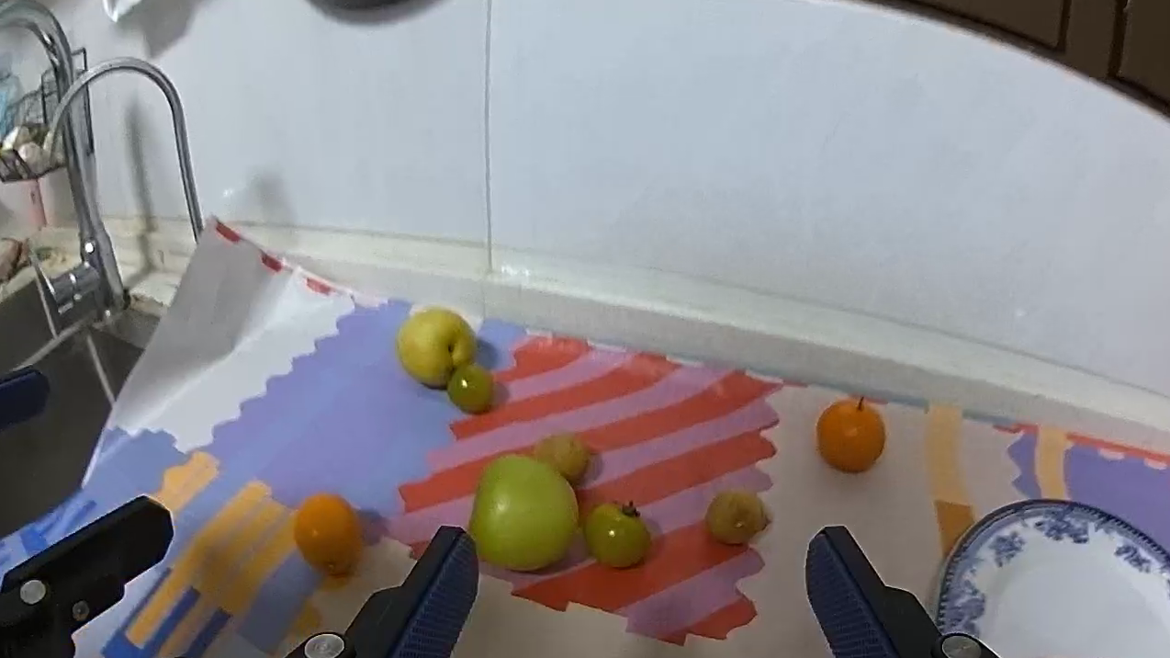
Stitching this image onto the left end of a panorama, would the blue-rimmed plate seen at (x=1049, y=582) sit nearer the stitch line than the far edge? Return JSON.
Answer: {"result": "yes"}
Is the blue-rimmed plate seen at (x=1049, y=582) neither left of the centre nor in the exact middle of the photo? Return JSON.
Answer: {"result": "yes"}
